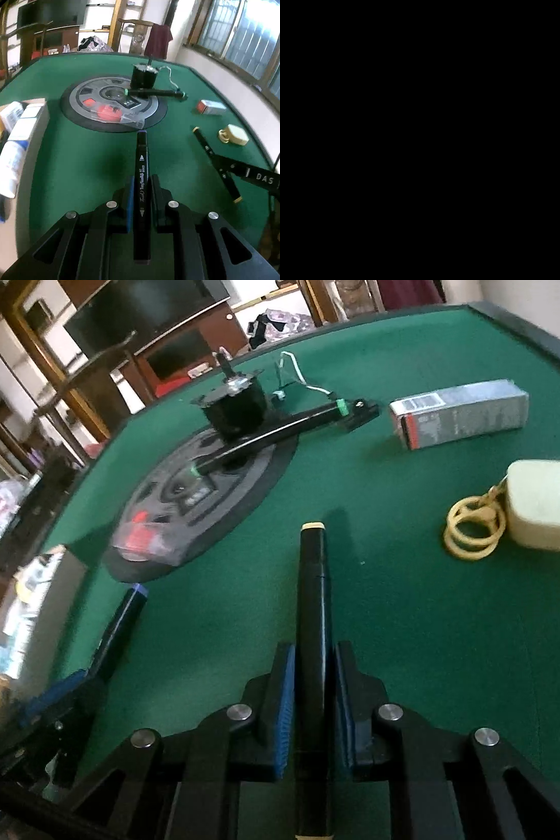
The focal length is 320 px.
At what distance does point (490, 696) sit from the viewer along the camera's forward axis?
0.296 feet

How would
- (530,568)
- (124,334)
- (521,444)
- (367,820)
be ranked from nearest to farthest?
(367,820)
(530,568)
(521,444)
(124,334)

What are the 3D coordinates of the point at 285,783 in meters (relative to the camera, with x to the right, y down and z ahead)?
(0.000, 0.091, 0.106)

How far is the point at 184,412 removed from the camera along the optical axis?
1.511ft

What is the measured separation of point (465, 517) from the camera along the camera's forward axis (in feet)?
0.439

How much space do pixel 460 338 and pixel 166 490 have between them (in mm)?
391

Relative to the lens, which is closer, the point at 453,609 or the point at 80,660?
the point at 453,609

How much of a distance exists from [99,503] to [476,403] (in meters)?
0.459

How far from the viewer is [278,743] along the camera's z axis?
2.76 inches

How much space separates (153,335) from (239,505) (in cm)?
231.0

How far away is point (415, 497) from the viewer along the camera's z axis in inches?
6.33

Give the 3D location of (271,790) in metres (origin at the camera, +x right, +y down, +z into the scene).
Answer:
(-0.006, 0.096, 0.106)

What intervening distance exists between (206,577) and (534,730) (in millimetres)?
193

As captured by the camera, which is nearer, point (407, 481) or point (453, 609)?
point (453, 609)

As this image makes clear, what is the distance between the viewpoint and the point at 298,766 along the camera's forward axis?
92mm

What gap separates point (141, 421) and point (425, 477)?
65.0 cm

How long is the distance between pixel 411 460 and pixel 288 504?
8.4 centimetres

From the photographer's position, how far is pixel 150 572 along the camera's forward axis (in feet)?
0.762

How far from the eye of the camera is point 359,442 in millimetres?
210

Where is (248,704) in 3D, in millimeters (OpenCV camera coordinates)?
(-10, 42, 86)

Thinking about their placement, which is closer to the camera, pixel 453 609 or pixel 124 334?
pixel 453 609

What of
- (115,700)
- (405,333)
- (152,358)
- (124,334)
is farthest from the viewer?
(152,358)

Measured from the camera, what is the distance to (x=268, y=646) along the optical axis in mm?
149
